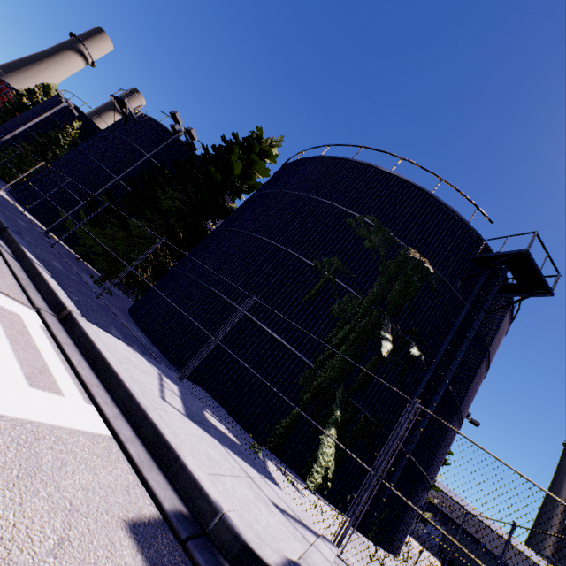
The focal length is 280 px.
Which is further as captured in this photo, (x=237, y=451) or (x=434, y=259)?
(x=434, y=259)

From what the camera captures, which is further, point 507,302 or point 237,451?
point 507,302

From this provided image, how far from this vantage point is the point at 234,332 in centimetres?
1005

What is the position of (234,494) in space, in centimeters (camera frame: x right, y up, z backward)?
(-59, -261, -349)

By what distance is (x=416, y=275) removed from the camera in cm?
1108

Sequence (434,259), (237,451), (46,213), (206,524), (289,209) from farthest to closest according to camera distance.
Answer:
(46,213) → (289,209) → (434,259) → (237,451) → (206,524)

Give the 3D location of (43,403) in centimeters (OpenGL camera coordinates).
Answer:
(-227, -115, -269)

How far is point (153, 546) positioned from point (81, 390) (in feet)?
6.87

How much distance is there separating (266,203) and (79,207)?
34.0 feet

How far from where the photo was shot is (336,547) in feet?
15.8

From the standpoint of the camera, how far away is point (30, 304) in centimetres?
472

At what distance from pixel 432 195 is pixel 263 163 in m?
12.3

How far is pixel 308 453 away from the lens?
8.80 m

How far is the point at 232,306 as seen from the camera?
418 inches

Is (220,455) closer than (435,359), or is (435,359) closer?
(220,455)

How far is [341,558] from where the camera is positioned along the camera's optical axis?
478cm

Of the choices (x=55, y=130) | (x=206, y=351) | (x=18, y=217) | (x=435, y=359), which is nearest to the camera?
(x=206, y=351)

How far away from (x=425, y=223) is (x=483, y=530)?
5867 cm

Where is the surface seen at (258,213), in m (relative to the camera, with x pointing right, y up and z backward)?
(-1.18, 3.38, -13.77)

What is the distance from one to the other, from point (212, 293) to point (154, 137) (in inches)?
763

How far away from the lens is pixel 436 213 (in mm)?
12273

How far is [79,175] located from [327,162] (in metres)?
19.5

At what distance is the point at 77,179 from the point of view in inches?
851
